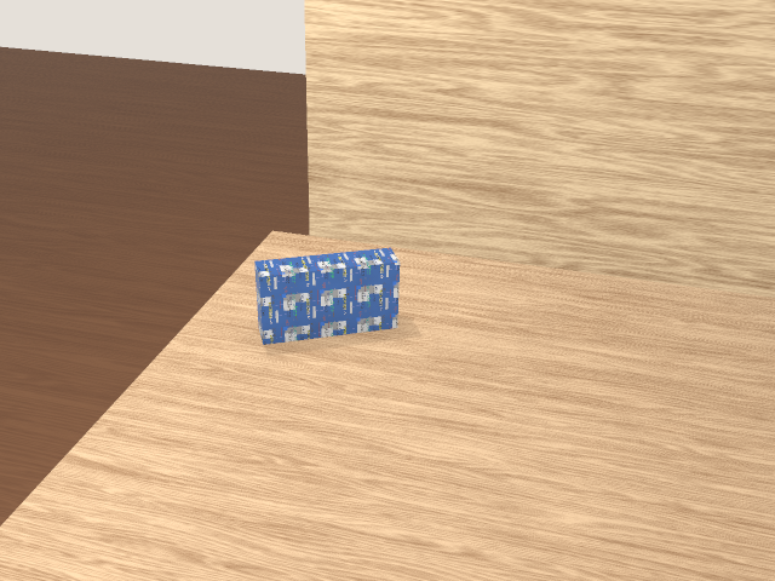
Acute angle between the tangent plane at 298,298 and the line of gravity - 0 deg
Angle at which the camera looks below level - 29 deg
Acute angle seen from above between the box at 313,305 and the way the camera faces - 73 deg
